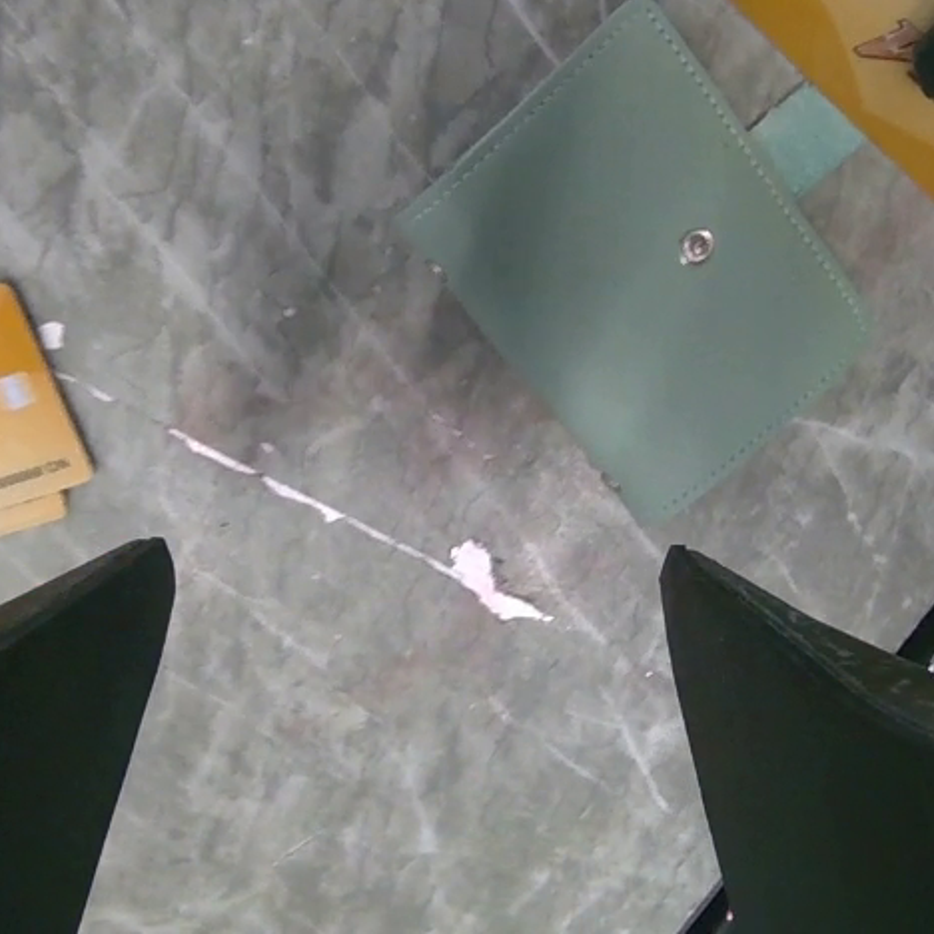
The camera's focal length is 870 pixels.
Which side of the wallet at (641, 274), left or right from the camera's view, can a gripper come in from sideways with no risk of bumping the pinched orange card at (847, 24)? left
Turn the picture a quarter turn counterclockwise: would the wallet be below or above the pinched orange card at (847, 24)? below
